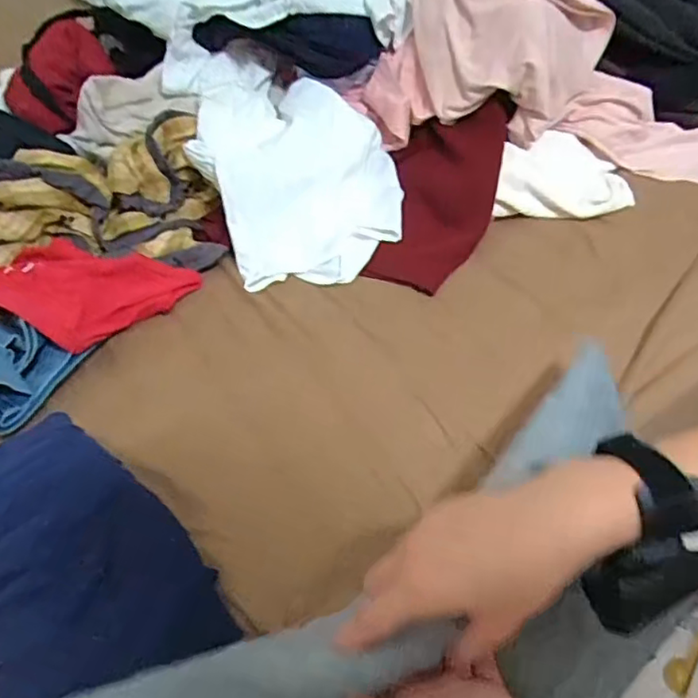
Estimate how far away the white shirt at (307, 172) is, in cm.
71.4
